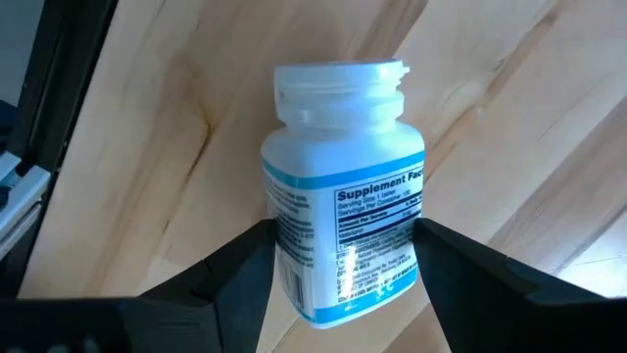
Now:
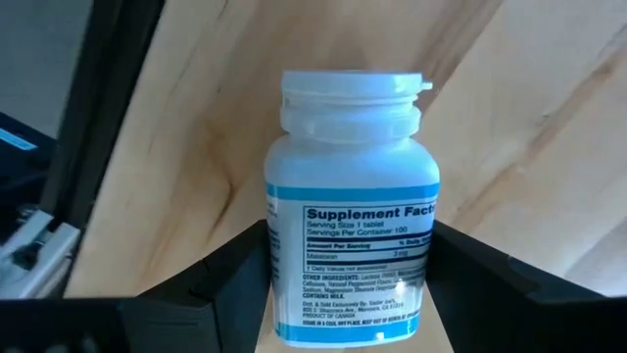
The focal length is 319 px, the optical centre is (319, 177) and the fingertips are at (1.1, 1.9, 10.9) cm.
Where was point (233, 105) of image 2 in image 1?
[212, 45]
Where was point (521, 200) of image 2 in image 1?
[480, 140]
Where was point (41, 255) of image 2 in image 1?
[10, 198]
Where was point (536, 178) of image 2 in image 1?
[493, 119]
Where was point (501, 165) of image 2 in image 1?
[462, 106]
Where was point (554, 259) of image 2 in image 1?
[510, 196]
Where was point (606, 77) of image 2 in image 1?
[551, 25]
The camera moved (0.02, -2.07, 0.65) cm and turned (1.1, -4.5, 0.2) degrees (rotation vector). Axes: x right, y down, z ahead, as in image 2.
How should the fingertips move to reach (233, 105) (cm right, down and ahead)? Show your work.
Same point in image 1: (212, 45)
Lens distortion: small
Without the rotation = (212, 45) rotated by (-1.1, 4.5, -0.2) degrees = (239, 55)
Disparity in y = 55 − 105 = -50 px
Pixels from centre = 55 − 177 = -122 px
Depth = (focal length × move down − pixels from centre × move ahead) / disparity = (319 × (-2.07) − (-122) × 0.65) / (-50) = (-660.33 − (-79.3)) / (-50) = -581.03 / (-50) = 11.6 cm
Right of the camera = (x − centre x) × depth / focal length = (233 − 319) × 11.6 / 319 = -3.1 cm
Down from the camera = (y − centre y) × depth / focal length = (105 − 177) × 11.6 / 319 = -2.6 cm
Offset = (right, down, depth) − fingertips = (-3.1, -2.6, 11.6) − (1.1, 1.9, 10.9) = (-4.2, -4.5, 0.7) cm
Between the fingers? no
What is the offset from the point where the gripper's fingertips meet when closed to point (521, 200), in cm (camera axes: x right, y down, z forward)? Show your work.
Same point in image 1: (480, 140)
Lens distortion: small
Without the rotation = (480, 140) rotated by (-1.1, 4.5, -0.2) degrees = (512, 144)
Disparity in y = 144 − 200 = -56 px
Pixels from centre = 144 − 177 = -33 px
Depth = (focal length × move down − pixels from centre × move ahead) / disparity = (319 × (-2.07) − (-33) × 0.65) / (-56) = (-660.33 − (-21.45)) / (-56) = -638.88 / (-56) = 11.4 cm
Right of the camera = (x − centre x) × depth / focal length = (521 − 319) × 11.4 / 319 = 7.2 cm
Down from the camera = (y − centre y) × depth / focal length = (200 − 177) × 11.4 / 319 = 0.8 cm
Offset = (right, down, depth) − fingertips = (7.2, 0.8, 11.4) − (1.1, 1.9, 10.9) = (6.1, -1.1, 0.5) cm
Between the fingers? no
